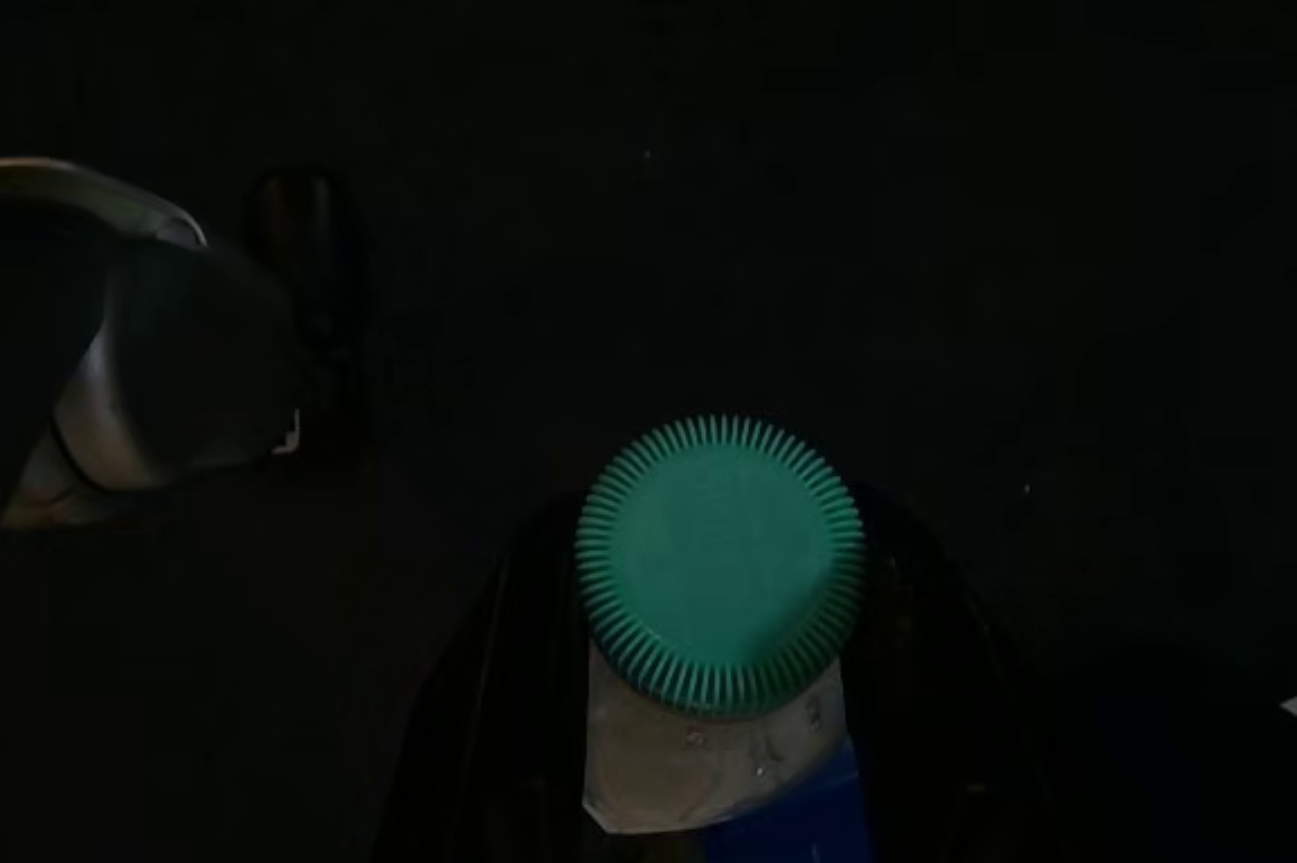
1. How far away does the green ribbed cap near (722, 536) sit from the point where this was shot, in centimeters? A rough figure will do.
Somewhere near 8 cm.
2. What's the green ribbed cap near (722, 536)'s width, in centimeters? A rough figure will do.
3 cm
